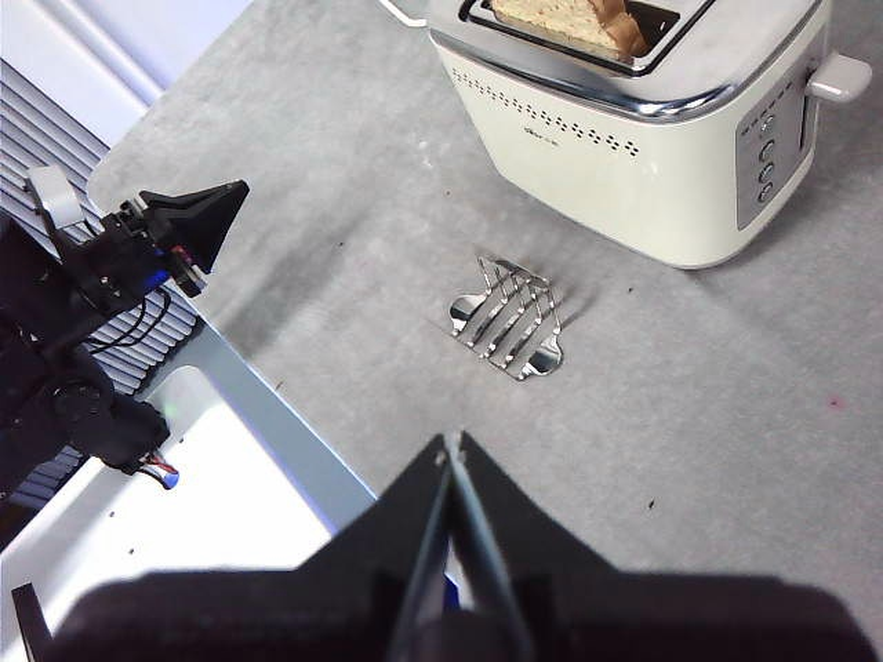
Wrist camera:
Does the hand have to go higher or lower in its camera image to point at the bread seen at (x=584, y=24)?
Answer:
Up
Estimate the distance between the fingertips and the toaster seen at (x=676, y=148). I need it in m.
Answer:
Around 0.290 meters
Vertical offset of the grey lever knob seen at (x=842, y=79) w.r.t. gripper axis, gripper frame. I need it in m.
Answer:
Up 0.076 meters
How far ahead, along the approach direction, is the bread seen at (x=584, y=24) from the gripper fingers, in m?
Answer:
Around 0.292 meters
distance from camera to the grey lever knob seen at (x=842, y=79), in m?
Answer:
Around 0.348 meters
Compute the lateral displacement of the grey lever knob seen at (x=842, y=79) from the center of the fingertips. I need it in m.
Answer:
Right 0.217 meters
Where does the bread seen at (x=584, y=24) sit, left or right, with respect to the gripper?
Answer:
Right
